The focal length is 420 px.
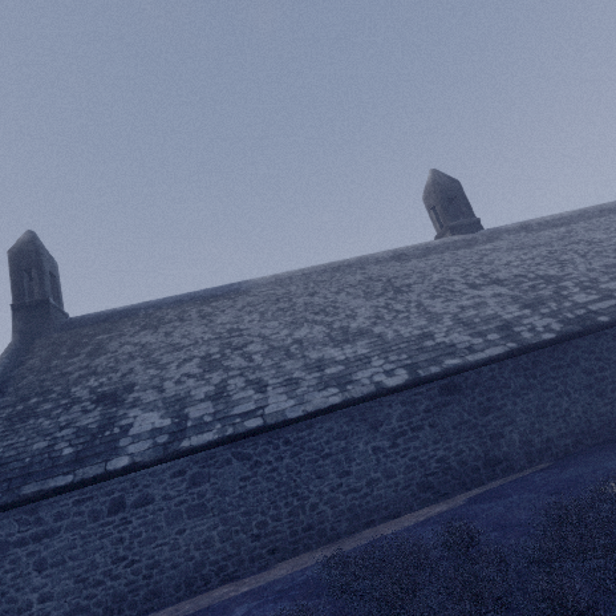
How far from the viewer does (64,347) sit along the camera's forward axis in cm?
1431

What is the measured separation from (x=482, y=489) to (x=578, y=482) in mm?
2264

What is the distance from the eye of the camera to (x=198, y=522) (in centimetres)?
924

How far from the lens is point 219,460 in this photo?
971 cm

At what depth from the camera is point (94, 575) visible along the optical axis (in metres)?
8.63

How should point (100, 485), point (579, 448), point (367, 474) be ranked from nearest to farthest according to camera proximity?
point (100, 485), point (367, 474), point (579, 448)

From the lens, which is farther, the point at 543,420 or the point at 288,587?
the point at 543,420

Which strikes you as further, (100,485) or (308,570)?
(100,485)

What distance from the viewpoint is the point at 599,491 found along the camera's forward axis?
6.25m

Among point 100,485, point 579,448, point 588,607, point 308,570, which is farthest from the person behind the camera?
point 579,448

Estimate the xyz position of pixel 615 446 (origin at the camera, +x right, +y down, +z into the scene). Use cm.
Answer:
(738, 335, 1034)

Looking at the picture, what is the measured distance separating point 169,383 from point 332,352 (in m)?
4.70

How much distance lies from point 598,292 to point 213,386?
496 inches

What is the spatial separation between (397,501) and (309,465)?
223 centimetres

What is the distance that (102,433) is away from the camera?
10.2m

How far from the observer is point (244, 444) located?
9918 millimetres

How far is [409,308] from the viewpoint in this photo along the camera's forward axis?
1433cm

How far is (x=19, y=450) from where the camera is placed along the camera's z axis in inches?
393

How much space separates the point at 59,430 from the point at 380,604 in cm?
883

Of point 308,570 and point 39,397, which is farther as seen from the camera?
point 39,397

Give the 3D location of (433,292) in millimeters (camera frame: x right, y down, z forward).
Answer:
(4488, -527, 15335)

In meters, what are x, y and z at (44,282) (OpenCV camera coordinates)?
(-10.01, -0.96, 15.97)

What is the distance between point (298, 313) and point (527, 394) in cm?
737
